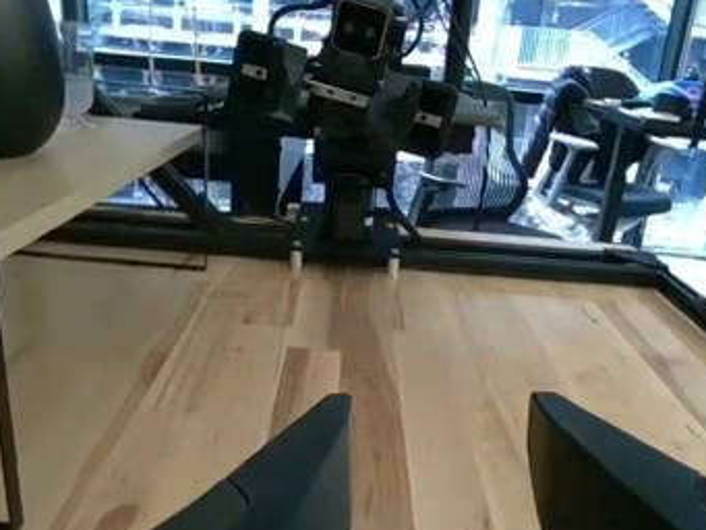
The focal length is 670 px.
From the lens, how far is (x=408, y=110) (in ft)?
1.86

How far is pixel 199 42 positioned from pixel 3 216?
339.1 cm

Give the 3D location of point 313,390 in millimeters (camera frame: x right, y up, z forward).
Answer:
(-28, -92, 487)

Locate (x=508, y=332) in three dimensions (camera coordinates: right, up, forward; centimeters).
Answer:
(14.4, -6.3, 61.5)

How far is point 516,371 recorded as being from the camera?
54.0 centimetres

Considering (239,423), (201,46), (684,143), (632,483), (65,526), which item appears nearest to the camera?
(632,483)

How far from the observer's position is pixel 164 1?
341.7cm

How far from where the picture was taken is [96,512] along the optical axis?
34.8 centimetres

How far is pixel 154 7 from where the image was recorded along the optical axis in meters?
3.42

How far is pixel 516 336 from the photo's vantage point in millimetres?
606

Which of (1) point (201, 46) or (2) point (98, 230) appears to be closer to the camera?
(2) point (98, 230)

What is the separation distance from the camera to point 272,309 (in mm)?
626

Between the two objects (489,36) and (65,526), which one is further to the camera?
(489,36)

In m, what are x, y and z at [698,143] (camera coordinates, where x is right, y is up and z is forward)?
(1.208, 0.421, 2.317)

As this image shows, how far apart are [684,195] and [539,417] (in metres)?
4.05

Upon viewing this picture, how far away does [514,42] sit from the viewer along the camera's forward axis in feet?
11.88

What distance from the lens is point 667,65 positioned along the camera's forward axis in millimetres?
3595

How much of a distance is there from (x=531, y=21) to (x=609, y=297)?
320.2cm

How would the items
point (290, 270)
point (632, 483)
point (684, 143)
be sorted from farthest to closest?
point (684, 143) → point (290, 270) → point (632, 483)

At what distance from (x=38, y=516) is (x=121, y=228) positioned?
46.5 cm

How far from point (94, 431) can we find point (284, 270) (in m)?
0.34

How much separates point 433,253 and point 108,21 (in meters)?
3.17

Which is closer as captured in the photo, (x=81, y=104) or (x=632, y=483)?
(x=632, y=483)
